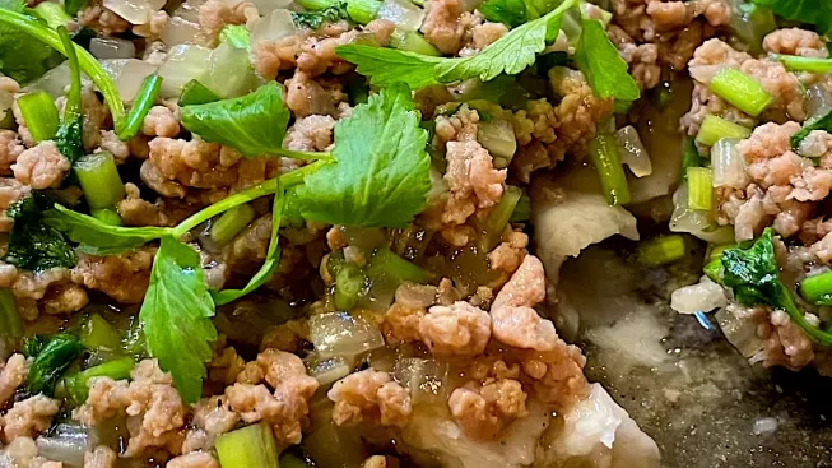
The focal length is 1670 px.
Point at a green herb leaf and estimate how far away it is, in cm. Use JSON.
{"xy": [449, 68], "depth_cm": 29.4}
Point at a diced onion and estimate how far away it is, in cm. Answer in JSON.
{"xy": [343, 334], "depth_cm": 29.4}
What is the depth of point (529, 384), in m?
0.30
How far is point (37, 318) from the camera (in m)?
0.30
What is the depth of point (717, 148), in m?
0.32
